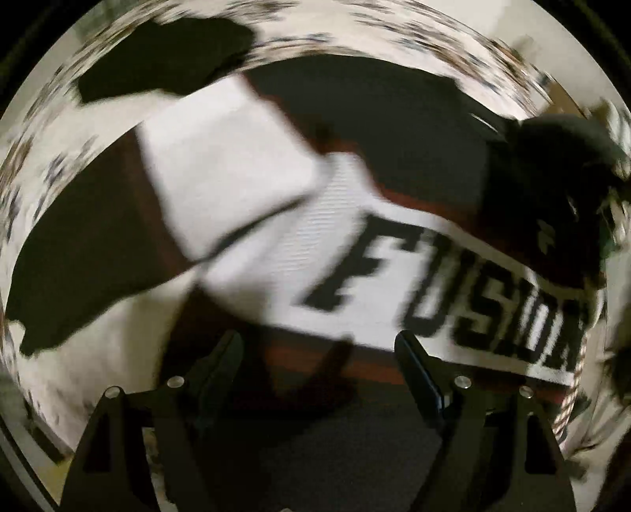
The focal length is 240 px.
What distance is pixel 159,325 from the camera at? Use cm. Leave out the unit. 17.1
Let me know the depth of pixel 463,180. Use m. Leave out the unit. 0.234
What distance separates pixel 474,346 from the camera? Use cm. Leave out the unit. 19.4
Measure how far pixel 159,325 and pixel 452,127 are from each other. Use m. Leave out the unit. 0.405
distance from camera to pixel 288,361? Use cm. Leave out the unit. 17.6
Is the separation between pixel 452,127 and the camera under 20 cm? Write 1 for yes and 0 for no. 0
